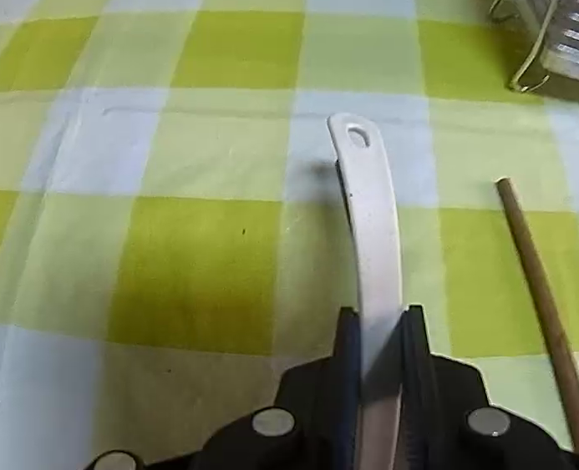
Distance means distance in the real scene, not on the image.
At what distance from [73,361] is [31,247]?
51 mm

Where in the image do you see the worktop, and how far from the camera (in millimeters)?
[49, 233], 186 millimeters

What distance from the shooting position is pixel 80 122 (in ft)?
0.70

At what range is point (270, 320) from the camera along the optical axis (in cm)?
16.6

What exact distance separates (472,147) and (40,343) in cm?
18.1

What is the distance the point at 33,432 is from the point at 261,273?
98 millimetres

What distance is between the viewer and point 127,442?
0.15 m

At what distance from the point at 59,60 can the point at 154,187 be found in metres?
0.11

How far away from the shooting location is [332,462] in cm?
7.7

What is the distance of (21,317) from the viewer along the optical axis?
16.9 centimetres

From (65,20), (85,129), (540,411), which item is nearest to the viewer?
(540,411)

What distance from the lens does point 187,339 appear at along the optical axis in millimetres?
164

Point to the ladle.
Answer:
[375, 233]

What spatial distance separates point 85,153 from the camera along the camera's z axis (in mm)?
205

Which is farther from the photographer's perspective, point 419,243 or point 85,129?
point 85,129

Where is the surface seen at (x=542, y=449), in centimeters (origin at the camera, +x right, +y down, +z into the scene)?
(3.8, 3.4, 6.8)

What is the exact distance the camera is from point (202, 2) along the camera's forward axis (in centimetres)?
25.3

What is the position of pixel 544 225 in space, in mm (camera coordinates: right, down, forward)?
(95, -3, 177)

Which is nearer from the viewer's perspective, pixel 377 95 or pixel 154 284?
pixel 154 284
